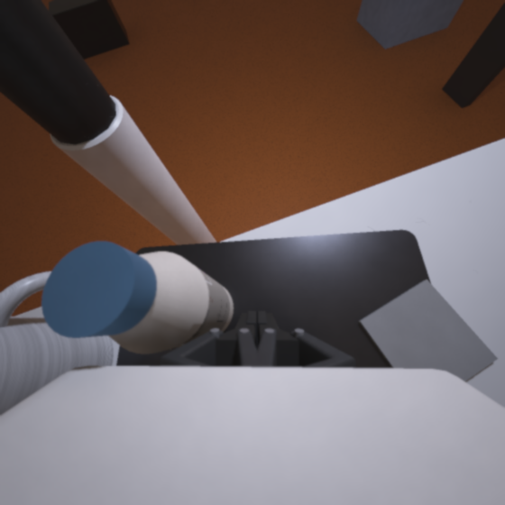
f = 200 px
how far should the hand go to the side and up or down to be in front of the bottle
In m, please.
Needs 0.038 m to the left and 0.043 m up to point at the bottle.
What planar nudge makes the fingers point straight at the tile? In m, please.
0.126 m to the right and 0.009 m down.
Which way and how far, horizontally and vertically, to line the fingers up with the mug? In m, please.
Jog 0.128 m to the left and 0.003 m down.
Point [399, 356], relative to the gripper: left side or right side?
Right, I think.
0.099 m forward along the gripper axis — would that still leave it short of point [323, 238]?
no
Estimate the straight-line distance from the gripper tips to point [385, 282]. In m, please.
0.114 m, roughly.
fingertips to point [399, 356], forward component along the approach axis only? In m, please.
0.009 m in the pointing direction.
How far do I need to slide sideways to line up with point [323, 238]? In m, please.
For point [323, 238]: 0.061 m to the right.
